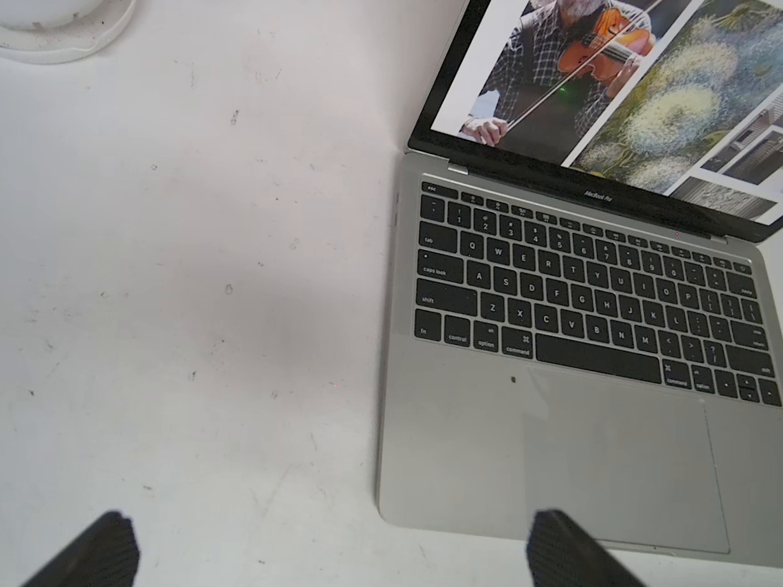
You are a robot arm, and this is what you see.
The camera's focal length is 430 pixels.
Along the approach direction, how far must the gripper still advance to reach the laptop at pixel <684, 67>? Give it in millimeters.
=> It's 207 millimeters.
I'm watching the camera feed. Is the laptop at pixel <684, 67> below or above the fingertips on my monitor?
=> The laptop at pixel <684, 67> appears above the fingertips in the picture.
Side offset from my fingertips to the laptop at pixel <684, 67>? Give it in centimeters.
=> Should be 19.9 centimeters right.
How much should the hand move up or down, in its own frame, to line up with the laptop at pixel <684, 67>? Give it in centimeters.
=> It's 8.2 centimeters up in the gripper's frame.
